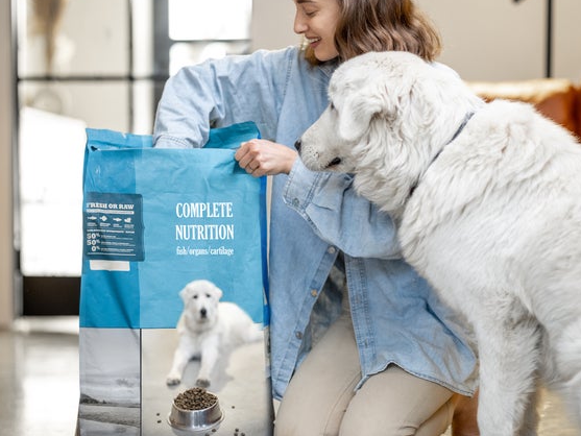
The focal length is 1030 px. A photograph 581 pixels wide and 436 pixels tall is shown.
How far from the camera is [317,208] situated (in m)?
2.21

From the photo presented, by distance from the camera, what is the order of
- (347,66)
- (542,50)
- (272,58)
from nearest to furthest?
(347,66) → (272,58) → (542,50)

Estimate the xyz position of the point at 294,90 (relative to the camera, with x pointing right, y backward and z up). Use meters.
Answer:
(0.01, -2.45, 0.30)

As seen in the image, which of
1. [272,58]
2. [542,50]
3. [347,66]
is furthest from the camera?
[542,50]

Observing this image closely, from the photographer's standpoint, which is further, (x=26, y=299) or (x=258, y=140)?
(x=26, y=299)

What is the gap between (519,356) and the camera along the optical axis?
1.98 meters

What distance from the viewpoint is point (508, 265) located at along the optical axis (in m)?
1.97

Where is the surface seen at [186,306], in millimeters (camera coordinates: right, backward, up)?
(-224, -2211, -189)

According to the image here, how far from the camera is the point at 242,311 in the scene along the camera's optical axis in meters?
2.24

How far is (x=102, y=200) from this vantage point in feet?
7.28

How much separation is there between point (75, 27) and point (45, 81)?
13.7 inches

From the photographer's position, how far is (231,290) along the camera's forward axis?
2234 mm

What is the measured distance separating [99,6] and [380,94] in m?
4.12

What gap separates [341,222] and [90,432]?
28.0 inches

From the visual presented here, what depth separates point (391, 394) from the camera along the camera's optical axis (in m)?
2.23

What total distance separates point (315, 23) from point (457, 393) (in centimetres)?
91

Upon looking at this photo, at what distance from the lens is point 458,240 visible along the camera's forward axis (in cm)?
203

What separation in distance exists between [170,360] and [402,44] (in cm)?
86

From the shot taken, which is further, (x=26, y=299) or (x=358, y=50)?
(x=26, y=299)

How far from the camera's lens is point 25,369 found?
13.3 feet

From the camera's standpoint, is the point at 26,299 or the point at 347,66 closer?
the point at 347,66

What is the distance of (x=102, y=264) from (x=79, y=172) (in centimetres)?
373

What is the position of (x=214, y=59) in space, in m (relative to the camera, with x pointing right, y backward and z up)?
(-0.18, -2.50, 0.38)
